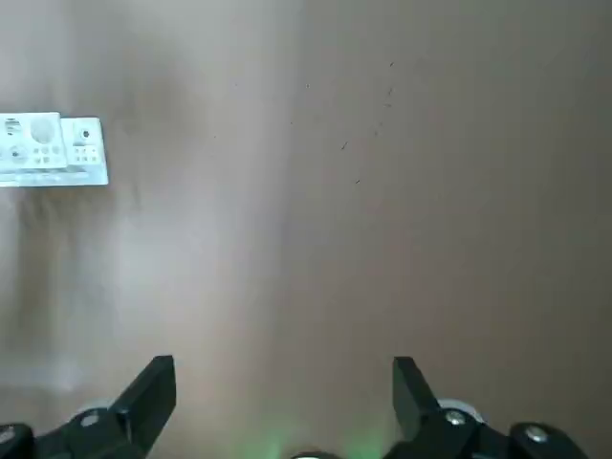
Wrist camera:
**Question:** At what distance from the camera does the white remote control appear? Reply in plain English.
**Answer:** The picture puts the white remote control at a depth of 466 millimetres.

